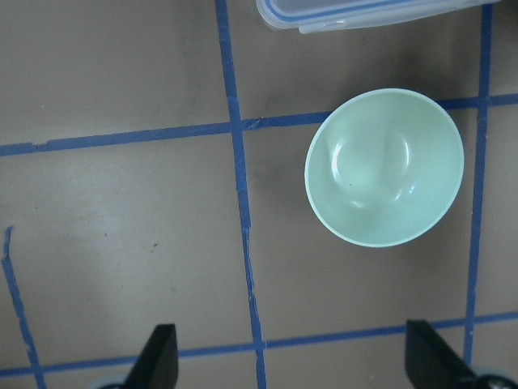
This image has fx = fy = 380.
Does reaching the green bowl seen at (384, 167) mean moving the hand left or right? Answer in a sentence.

The lateral correction needed for the green bowl is to the right.

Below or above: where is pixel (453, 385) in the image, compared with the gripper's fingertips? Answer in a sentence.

In the image, pixel (453, 385) is below the gripper's fingertips.

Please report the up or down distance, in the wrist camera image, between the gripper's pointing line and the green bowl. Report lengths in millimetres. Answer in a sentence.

The gripper's vertical error to the green bowl, expressed in its own frame, is 61 mm up.

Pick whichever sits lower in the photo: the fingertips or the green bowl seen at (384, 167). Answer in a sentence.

In the photo, the fingertips appear lower than the green bowl seen at (384, 167).

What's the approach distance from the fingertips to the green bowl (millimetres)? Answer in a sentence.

The gripper's remaining advance to be level with the green bowl is 216 mm.

